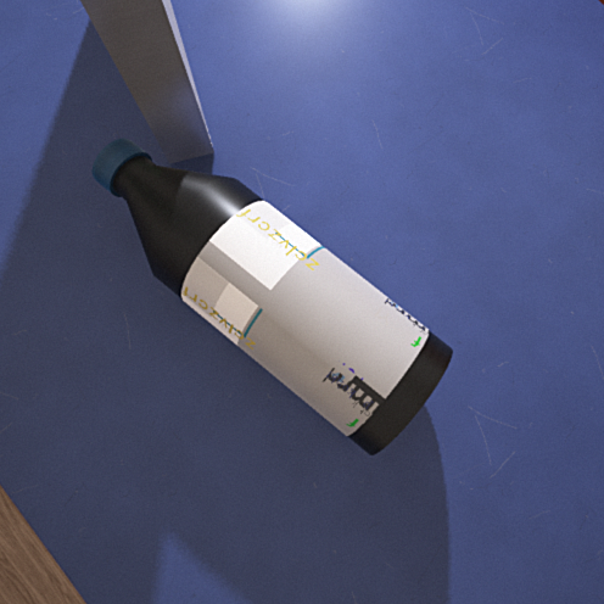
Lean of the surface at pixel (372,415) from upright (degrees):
53
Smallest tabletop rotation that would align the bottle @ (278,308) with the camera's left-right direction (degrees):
39
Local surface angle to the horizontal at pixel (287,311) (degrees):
14
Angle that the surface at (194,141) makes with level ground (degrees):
90
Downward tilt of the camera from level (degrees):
78
